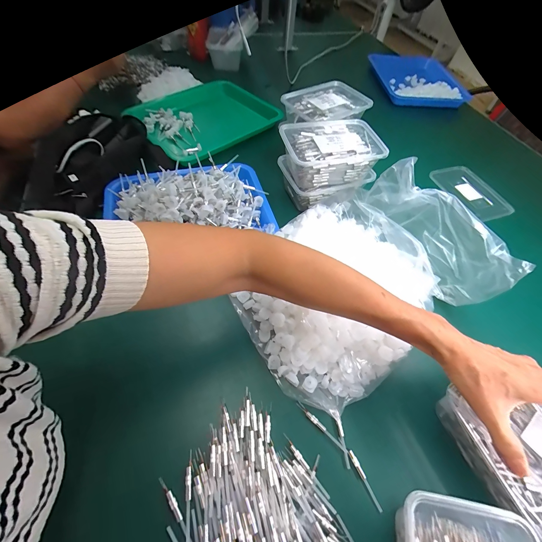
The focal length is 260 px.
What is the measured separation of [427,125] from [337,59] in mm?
512

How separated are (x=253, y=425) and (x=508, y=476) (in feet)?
0.863

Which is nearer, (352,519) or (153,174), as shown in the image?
(352,519)

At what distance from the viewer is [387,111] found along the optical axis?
87.0cm

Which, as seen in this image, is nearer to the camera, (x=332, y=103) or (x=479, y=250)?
(x=479, y=250)

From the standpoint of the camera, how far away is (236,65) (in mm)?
861

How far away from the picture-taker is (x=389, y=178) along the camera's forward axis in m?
0.431

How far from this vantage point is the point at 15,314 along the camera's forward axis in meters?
0.147

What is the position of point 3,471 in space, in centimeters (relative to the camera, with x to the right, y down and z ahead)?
(-19.5, 14.6, 18.9)

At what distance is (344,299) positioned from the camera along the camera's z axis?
24.8 cm

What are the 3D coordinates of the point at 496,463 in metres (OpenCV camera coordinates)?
(0.231, 0.197, 0.265)

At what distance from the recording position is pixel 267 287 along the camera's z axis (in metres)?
0.263

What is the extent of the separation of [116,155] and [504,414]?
0.716 metres

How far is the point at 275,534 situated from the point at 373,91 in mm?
1177

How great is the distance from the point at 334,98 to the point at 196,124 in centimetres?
35.9

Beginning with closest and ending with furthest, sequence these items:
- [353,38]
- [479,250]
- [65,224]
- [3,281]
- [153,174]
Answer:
[3,281], [65,224], [479,250], [153,174], [353,38]

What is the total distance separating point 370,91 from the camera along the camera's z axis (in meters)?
0.942

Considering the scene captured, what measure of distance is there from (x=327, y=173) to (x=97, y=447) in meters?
0.512

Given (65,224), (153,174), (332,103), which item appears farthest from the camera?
(332,103)

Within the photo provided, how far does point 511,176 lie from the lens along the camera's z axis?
762mm

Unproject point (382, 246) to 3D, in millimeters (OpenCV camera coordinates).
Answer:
(203, -44, 470)

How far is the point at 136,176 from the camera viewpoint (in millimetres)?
496
